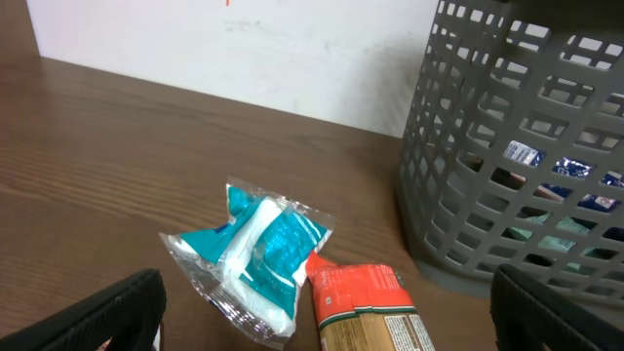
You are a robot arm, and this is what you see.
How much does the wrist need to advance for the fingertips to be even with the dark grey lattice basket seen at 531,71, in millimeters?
128 mm.
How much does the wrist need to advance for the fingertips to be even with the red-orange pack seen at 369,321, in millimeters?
90 mm.
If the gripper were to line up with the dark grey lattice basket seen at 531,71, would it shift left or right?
Right.
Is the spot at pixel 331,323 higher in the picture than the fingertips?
No.
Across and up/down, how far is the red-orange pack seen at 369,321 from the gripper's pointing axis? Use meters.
Right by 0.041 m and down by 0.125 m.
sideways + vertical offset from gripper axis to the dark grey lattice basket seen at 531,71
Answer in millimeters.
Right by 132 mm and up by 45 mm.
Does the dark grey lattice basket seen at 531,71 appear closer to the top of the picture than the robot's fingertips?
Yes.
